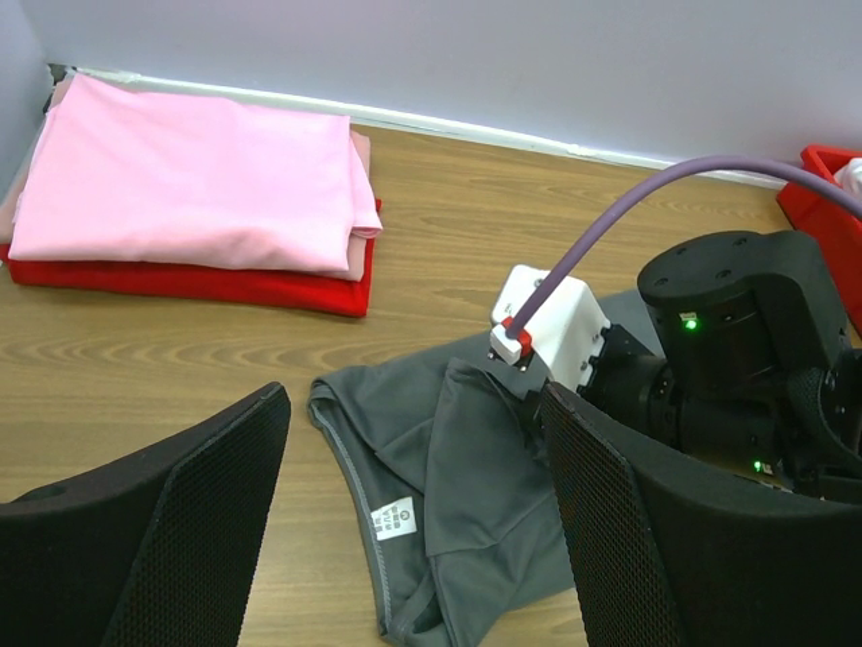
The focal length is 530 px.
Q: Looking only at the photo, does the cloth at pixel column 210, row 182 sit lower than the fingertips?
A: no
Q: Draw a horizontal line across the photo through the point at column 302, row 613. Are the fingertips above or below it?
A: above
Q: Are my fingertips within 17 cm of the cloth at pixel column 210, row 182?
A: no
